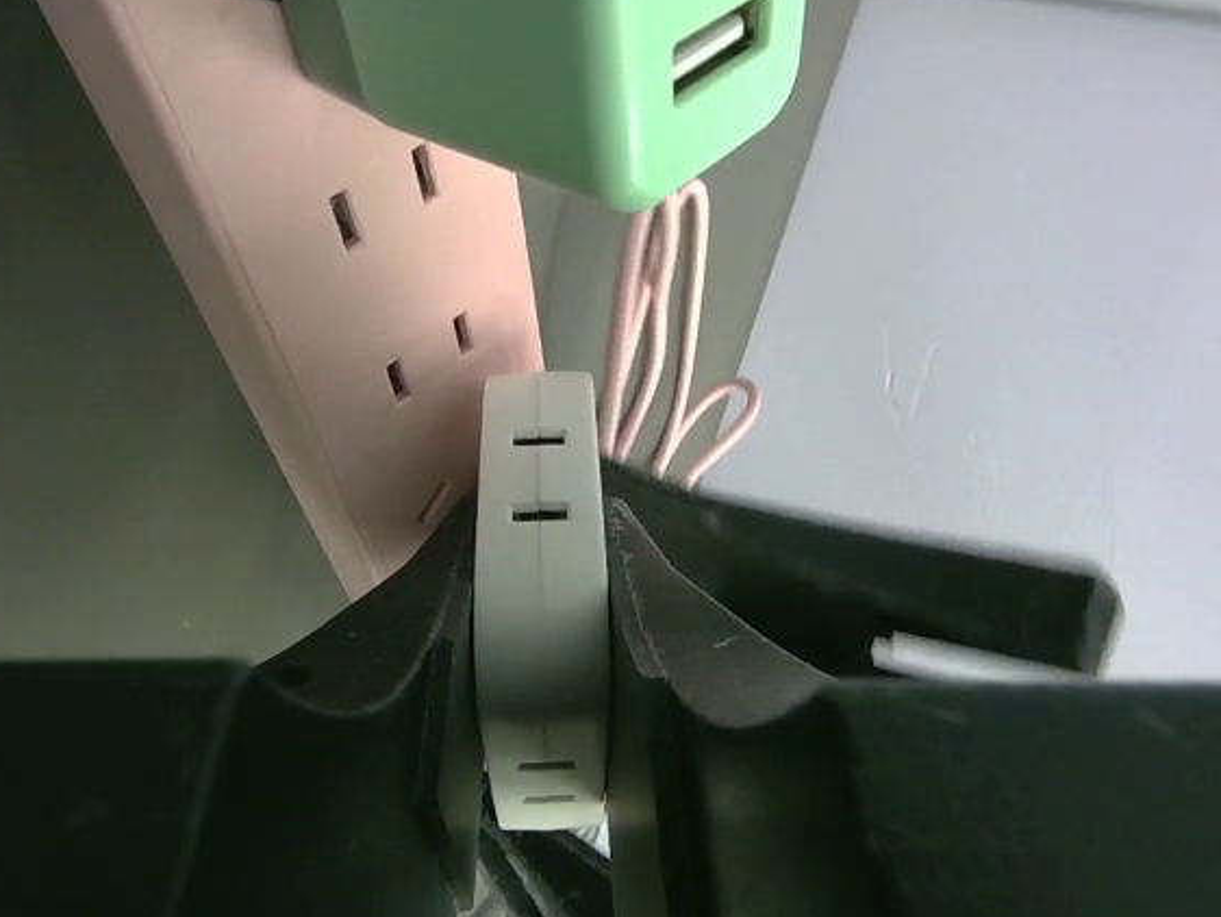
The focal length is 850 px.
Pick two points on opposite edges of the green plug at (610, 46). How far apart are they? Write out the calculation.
Actual size ≈ 5.3 cm
Opposite edges: (296, 46), (800, 46)
Apparent size = 800 − 296 = 504 px
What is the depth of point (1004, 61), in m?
0.660
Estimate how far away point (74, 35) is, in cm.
8.9
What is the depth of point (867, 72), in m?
0.697
